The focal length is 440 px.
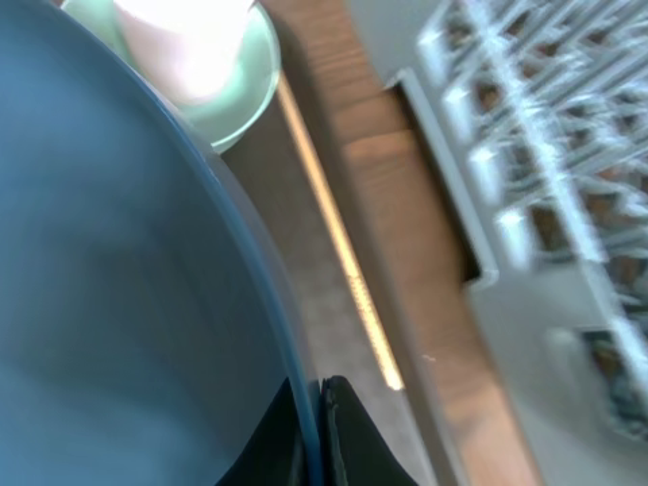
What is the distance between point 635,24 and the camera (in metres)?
0.371

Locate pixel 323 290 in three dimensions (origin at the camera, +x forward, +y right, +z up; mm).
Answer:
(274, -1, -30)

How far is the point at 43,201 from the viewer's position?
0.410 ft

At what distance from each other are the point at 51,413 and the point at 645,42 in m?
0.480

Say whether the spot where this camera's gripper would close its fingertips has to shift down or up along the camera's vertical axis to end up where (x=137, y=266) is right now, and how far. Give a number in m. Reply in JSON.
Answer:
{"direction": "up", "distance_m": 0.027}

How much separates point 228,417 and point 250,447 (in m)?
0.061

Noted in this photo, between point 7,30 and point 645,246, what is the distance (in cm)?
39.1

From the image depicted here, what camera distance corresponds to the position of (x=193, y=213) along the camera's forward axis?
0.363 feet

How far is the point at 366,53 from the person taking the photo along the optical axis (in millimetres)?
323

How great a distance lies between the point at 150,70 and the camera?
0.767 ft

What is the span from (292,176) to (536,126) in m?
0.143

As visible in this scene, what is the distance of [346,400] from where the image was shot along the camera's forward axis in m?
0.075

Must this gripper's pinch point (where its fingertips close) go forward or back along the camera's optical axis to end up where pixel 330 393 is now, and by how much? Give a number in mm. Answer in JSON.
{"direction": "back", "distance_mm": 17}

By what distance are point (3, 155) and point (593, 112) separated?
0.382 m

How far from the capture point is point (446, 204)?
31.4 centimetres

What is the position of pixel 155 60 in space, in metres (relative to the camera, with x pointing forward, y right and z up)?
(0.222, -0.087, 0.094)

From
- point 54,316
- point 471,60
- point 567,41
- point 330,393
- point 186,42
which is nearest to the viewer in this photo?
point 330,393

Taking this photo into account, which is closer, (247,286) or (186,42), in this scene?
(247,286)

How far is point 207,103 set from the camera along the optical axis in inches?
10.03

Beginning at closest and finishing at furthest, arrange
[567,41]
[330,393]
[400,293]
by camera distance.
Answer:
[330,393], [400,293], [567,41]

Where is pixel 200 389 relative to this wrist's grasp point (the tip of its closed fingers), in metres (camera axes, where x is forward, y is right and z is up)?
(0.029, -0.032, -0.008)

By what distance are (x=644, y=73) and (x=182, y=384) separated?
0.425m

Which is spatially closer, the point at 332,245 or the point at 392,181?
the point at 332,245

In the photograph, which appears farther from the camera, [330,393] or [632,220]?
[632,220]

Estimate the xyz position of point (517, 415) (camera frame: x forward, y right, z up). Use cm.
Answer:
(28.7, 12.6, -11.2)

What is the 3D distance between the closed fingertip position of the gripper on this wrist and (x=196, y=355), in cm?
4.3

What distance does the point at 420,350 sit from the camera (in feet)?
0.901
